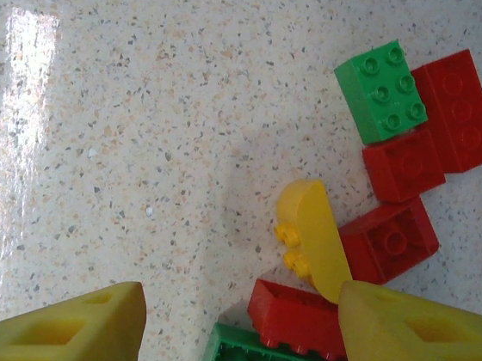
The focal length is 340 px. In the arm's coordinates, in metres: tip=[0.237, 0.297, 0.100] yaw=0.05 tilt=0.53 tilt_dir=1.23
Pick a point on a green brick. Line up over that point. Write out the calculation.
Green brick: pixel (244, 360)
Where the gripper would land: (204, 243)
Error right in the picture ≈ 0.016 m
Error up in the picture ≈ -0.053 m
Picture right, in the arm's axes = (cos(yaw), sin(yaw)) = (cos(0.05), sin(0.05)) = (0.999, 0.050)
Picture up, in the arm's axes = (-sin(yaw), cos(yaw)) = (-0.050, 0.999)
Move = error right × picture right + error up × picture up = 0.016 × (0.999, 0.050) + (-0.053) × (-0.050, 0.999) = (0.019, -0.052) m
Target = tip + move = (0.237, 0.297) + (0.019, -0.052) = (0.256, 0.245) m
Length of the move = √(0.019² + (-0.052)²) = 0.055 m
Lined up to begin with (within 0.02 m)? 0.055 ≥ 0.02, so no
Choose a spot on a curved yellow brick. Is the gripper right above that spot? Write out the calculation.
Curved yellow brick: pixel (313, 239)
Where the gripper would land: (204, 243)
Error right in the picture ≈ 0.048 m
Error up in the picture ≈ 0.006 m
Picture right, in the arm's axes = (cos(yaw), sin(yaw)) = (cos(0.05), sin(0.05)) = (0.999, 0.050)
Picture up, in the arm's axes = (-sin(yaw), cos(yaw)) = (-0.050, 0.999)
Move = error right × picture right + error up × picture up = 0.048 × (0.999, 0.050) + 0.006 × (-0.050, 0.999) = (0.048, 0.008) m
Target = tip + move = (0.237, 0.297) + (0.048, 0.008) = (0.285, 0.305) m
Length of the move = √(0.048² + 0.008²) = 0.049 m
Lined up (within 0.02 m)? 0.049 ≥ 0.02, so no
